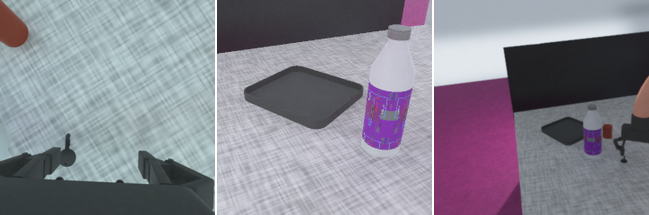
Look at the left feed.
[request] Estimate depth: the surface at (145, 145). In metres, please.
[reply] 0.151 metres
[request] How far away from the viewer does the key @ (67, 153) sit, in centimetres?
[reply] 15.1 centimetres
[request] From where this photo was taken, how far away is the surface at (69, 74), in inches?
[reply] 6.2 inches
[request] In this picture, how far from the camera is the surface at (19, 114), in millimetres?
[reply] 157 millimetres
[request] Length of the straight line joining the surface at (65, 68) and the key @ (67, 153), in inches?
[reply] 4.3 inches
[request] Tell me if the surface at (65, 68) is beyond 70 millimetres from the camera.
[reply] yes
